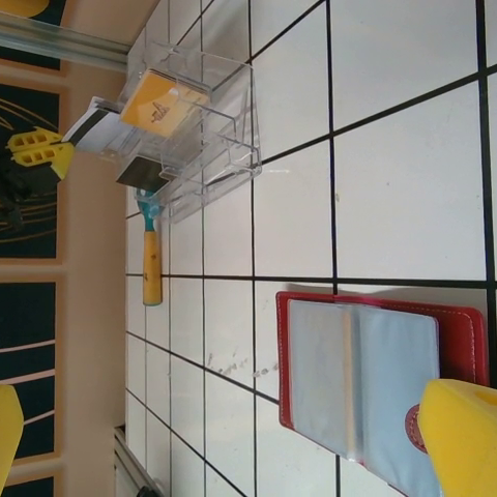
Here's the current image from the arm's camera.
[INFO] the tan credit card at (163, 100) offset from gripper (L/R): Left: 4.4 centimeters.
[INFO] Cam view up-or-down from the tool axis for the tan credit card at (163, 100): Up.
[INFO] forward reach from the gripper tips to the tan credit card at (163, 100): 30.7 centimeters.
